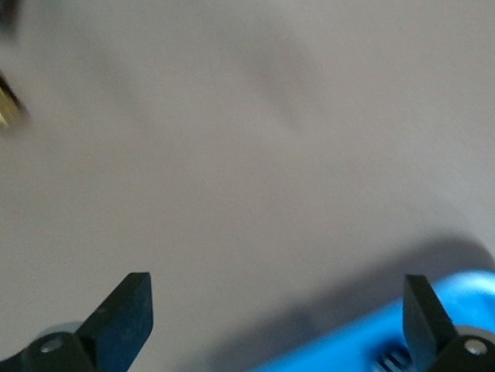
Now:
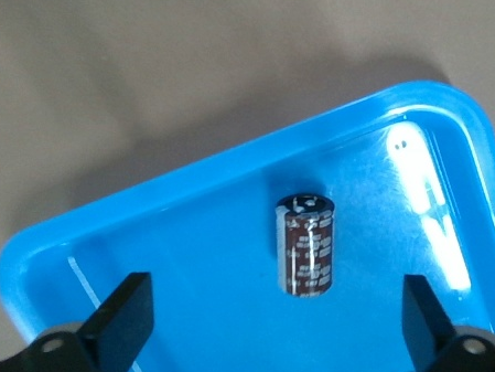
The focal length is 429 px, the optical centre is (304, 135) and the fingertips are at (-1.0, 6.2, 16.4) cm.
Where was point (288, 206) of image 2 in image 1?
[379, 362]
